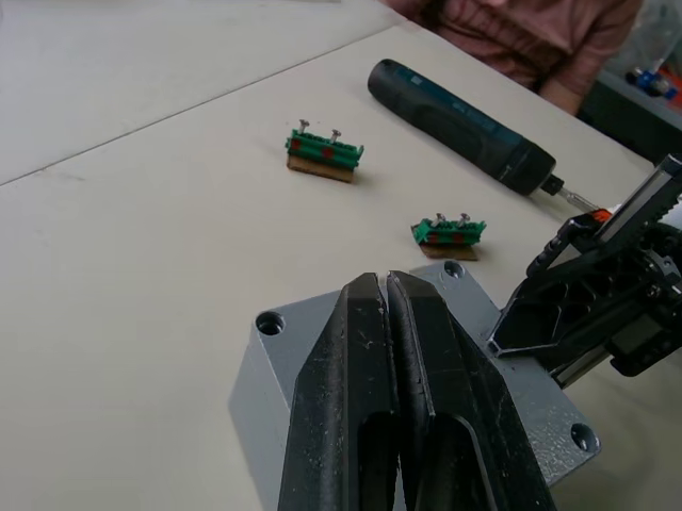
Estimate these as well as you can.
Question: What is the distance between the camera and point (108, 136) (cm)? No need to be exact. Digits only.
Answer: 23

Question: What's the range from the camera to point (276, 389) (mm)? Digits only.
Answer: 111

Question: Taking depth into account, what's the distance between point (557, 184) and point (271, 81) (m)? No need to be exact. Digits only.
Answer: 0.25

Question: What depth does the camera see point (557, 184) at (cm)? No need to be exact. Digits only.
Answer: 34

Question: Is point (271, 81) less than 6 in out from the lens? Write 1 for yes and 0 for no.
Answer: 0

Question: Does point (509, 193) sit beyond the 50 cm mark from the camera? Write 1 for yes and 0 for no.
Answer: 0

